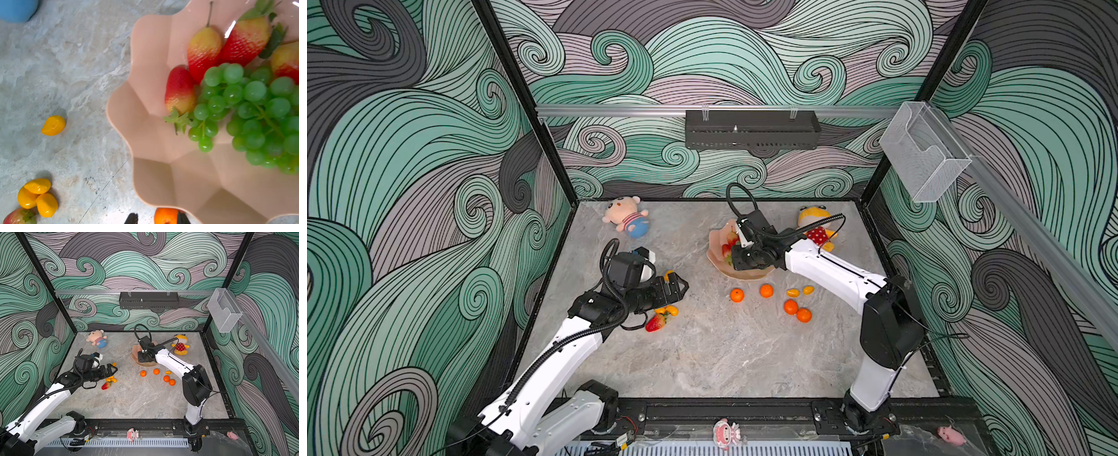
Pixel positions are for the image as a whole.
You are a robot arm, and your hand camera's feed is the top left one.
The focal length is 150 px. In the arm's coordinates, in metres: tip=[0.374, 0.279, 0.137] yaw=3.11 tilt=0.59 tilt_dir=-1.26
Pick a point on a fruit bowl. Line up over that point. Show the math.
Fruit bowl: at (203, 179)
Where the gripper would land: (170, 187)
Offset right in the image ≈ 0.038 m
Offset up in the image ≈ 0.006 m
Image right, in the arm's axes = (cos(yaw), sin(yaw)) = (cos(3.11), sin(3.11)) = (-1.000, 0.032)
Image up, in the arm's axes = (-sin(yaw), cos(yaw)) = (-0.032, -1.000)
Move = offset right × image right + offset up × image up = 0.038 × (-1.000, 0.032) + 0.006 × (-0.032, -1.000) = (-0.038, -0.005) m
Goal = tip + move = (0.374, 0.279) + (-0.038, -0.005) = (0.336, 0.274) m
Length of the move = √((-0.038)² + (-0.005)²) = 0.038 m
Lined up already (within 0.02 m)? 0.038 ≥ 0.02, so no
